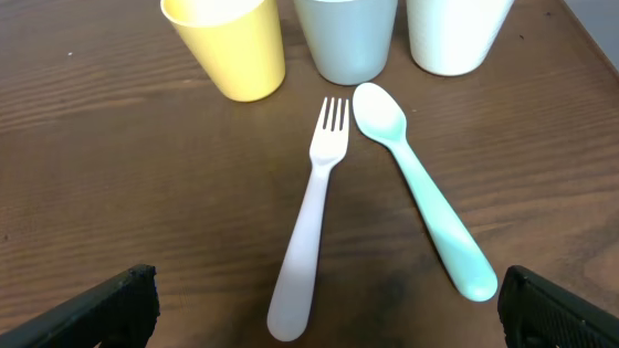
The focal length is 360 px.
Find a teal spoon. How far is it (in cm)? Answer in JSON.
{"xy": [380, 118], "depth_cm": 25.4}
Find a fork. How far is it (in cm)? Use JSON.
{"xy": [290, 307], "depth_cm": 19.5}
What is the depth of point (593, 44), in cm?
27.3
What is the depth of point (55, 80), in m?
0.339
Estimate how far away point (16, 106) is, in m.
0.326
